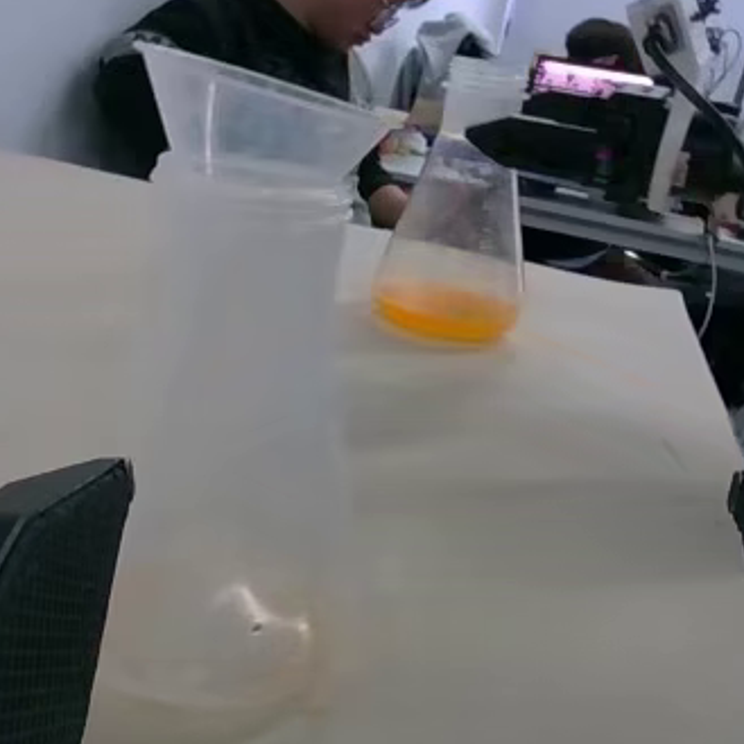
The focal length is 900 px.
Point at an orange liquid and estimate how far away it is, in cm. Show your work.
Location: (444, 313)
Endpoints: (375, 299), (513, 327)
Apparent span = sqrt((513 - 375)^2 + (327 - 299)^2) = 141 px
Real span: about 8.3 cm
Depth = focal length * real span / apparent span = 900 * 8.3 / 141 = 53.0 cm
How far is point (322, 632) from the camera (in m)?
0.260
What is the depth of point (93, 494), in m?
0.088
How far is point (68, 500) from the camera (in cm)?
8.2
